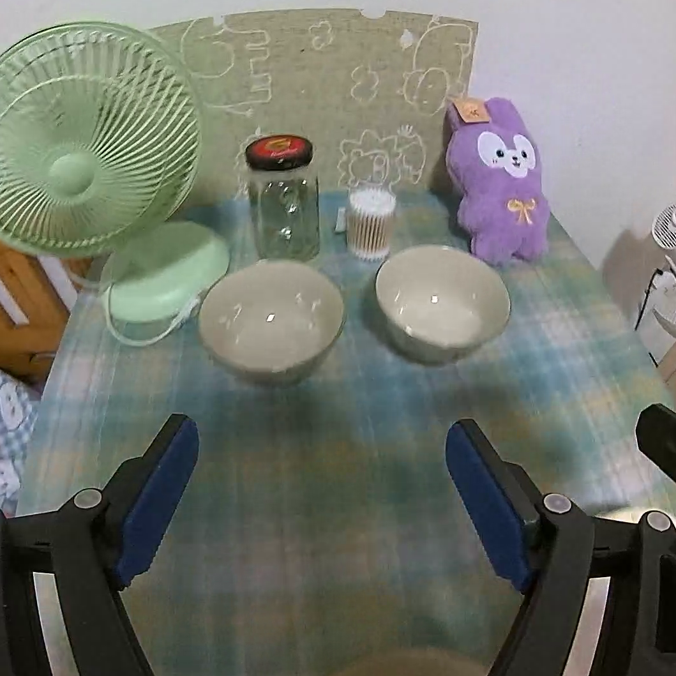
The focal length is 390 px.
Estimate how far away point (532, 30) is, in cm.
36.6
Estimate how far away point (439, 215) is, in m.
0.53
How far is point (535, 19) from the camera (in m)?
0.35
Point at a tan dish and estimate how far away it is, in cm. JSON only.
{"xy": [270, 320], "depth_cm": 37.0}
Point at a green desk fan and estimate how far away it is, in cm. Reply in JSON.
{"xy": [79, 133], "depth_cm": 21.6}
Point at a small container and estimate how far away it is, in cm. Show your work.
Position in the image: (281, 182)
Edges: (249, 202), (318, 195)
Apparent size = √((318 - 249)² + (202 - 195)²) = 69 px
Real size ≈ 7.4 cm
Distance = focal length · real size / apparent size = 390 · 7.4 / 69 = 41.8 cm
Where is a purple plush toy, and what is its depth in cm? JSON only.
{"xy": [494, 162], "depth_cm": 42.1}
